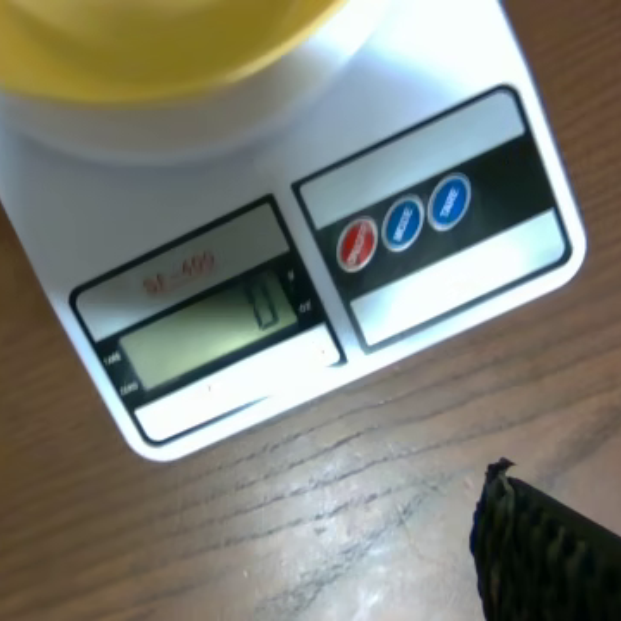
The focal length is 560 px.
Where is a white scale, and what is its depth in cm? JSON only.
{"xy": [254, 269], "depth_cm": 16.5}
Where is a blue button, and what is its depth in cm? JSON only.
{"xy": [451, 200], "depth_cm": 16.1}
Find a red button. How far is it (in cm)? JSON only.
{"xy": [357, 235], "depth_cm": 16.3}
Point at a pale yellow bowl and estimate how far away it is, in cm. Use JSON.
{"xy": [112, 52], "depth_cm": 13.9}
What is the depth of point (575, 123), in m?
0.175
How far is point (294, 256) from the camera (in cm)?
16.4
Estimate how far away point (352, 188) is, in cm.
16.0
